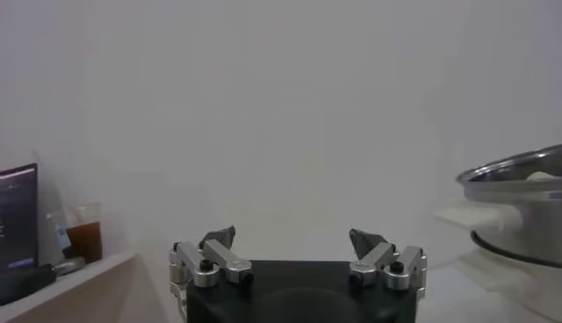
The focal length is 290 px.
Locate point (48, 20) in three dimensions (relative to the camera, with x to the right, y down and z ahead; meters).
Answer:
(-0.531, -0.322, 0.650)

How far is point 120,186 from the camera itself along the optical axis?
653 mm

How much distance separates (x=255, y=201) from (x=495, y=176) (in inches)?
17.14

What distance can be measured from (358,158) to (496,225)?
368mm

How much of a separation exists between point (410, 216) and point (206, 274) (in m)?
0.578

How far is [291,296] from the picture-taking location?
135mm

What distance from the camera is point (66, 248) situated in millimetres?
589

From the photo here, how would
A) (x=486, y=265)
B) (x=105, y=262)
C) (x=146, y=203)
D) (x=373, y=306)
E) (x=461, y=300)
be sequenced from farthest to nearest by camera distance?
(x=146, y=203)
(x=105, y=262)
(x=461, y=300)
(x=486, y=265)
(x=373, y=306)

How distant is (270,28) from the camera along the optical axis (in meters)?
0.623

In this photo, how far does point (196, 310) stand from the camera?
5.27 inches

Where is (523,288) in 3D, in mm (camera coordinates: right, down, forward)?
(224, 116, 265)

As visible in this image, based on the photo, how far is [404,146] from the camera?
2.037 feet

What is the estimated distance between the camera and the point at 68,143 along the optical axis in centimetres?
65.6

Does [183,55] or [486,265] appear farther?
[183,55]

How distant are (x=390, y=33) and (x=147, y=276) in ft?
2.502

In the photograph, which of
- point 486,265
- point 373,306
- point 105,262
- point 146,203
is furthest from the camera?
point 146,203

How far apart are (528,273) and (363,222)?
0.372 m

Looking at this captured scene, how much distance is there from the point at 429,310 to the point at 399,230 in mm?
179

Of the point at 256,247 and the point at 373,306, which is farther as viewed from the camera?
the point at 256,247

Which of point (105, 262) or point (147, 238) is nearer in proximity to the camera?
point (105, 262)

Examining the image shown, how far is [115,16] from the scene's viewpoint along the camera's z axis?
64.1 cm

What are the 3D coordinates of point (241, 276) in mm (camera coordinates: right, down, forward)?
(-21, 58, 147)

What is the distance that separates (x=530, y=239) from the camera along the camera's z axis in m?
0.254
